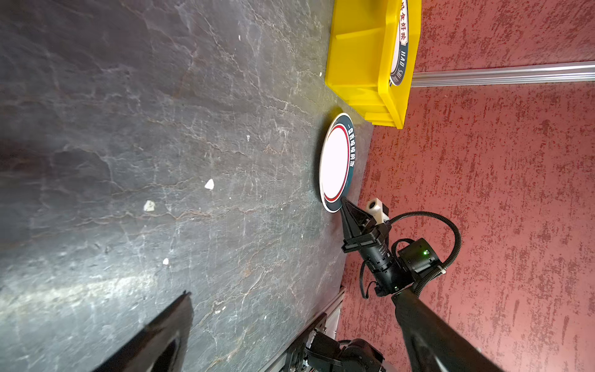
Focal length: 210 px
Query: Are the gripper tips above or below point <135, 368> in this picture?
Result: above
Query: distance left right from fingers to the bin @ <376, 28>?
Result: 4.5 inches to the right
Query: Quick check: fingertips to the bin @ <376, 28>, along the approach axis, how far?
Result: ~10.9 inches
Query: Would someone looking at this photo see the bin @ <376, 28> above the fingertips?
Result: yes
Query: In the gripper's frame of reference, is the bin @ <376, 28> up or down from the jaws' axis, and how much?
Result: 5.4 inches up
